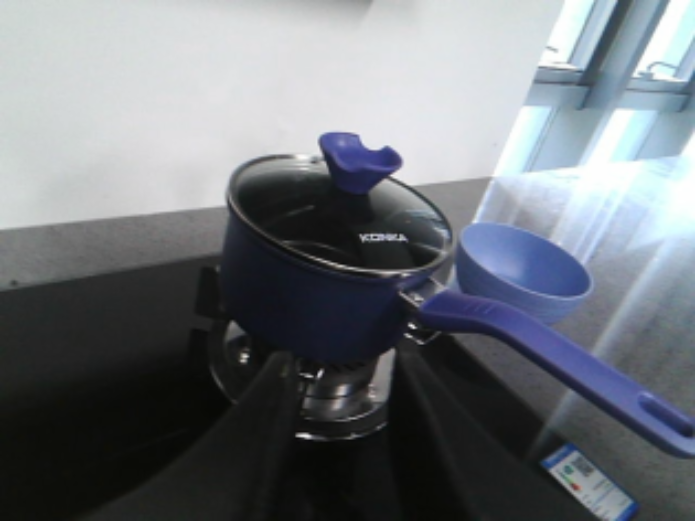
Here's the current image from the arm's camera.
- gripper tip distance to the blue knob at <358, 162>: 26.0cm
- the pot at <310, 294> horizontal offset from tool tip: left: 2.0cm
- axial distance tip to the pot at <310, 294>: 19.6cm
